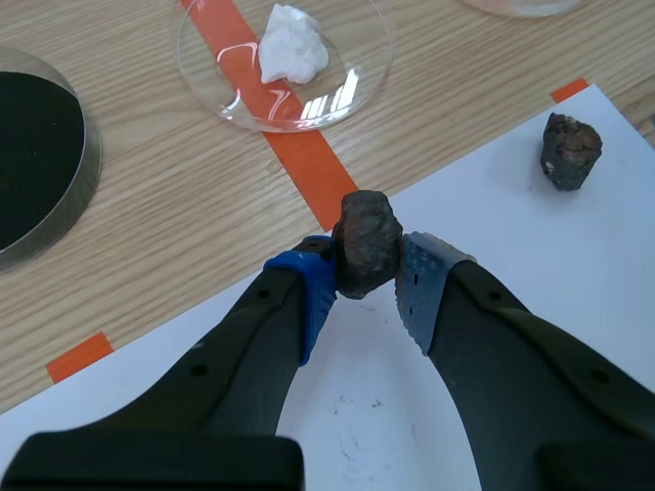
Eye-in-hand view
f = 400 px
Query: Which is nearer in depth, the spot at column 447, row 267 or the white paper at column 532, row 265?
a. the white paper at column 532, row 265 b. the spot at column 447, row 267
Result: b
Query: Which is nearer in depth, the dark brown mineral at column 365, row 243 or the white mineral at column 291, row 43?
a. the dark brown mineral b. the white mineral
Result: a
Query: Which is nearer in depth, the spot at column 585, row 77 or the spot at column 533, row 345?
a. the spot at column 585, row 77 b. the spot at column 533, row 345
Result: b
Query: Which is nearer in depth, the spot at column 621, row 435 or the spot at column 490, row 435?
a. the spot at column 621, row 435 b. the spot at column 490, row 435
Result: a
Query: Range to the spot at column 66, row 386?
a. 12.7 centimeters b. 2.9 centimeters c. 26.3 centimeters d. 6.1 centimeters
Result: a
